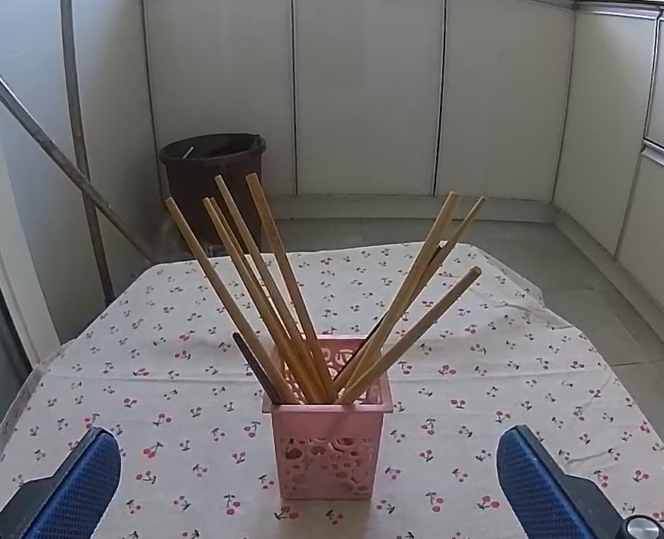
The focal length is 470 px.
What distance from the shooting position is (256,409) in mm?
395

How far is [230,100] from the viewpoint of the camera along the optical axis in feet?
3.895

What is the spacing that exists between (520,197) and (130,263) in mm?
1136

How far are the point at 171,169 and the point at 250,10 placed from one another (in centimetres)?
47.5

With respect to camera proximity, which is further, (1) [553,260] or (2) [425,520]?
(1) [553,260]

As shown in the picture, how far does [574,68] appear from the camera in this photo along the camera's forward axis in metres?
1.146

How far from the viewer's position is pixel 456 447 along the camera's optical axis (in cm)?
35.9

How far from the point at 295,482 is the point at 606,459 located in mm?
270

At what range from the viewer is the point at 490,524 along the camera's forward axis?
0.290 m

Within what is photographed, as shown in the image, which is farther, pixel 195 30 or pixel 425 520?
pixel 195 30

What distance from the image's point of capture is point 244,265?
316 millimetres

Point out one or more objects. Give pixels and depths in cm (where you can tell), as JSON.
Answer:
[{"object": "pink perforated holder", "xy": [328, 450], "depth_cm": 28.5}, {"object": "dark bin", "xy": [213, 167]}]

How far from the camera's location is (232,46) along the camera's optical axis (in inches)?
43.90

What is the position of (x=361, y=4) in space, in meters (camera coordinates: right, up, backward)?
(0.083, 0.692, -1.080)

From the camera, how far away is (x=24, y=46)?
0.554 meters

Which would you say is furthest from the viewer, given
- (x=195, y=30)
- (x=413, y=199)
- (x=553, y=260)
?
(x=413, y=199)

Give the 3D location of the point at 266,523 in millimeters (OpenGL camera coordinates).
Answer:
(-45, -180, -295)

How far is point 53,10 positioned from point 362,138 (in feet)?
2.820
